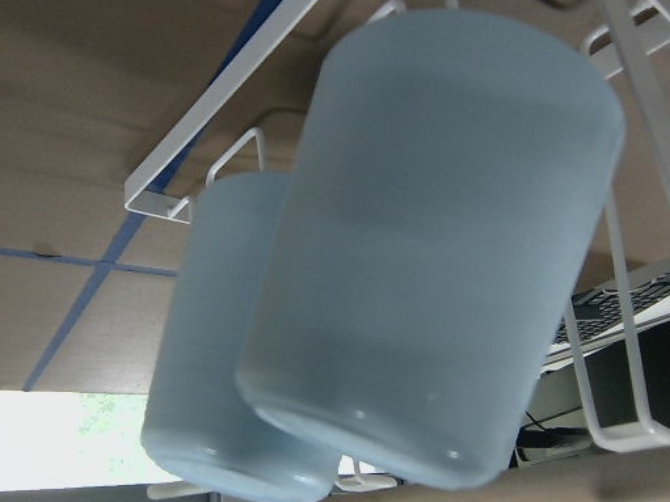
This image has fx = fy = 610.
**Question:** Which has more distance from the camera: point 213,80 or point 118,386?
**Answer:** point 118,386

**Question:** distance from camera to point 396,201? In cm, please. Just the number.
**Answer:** 12.1

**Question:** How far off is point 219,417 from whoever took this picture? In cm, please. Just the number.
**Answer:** 15.3

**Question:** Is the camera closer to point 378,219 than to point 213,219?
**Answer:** yes

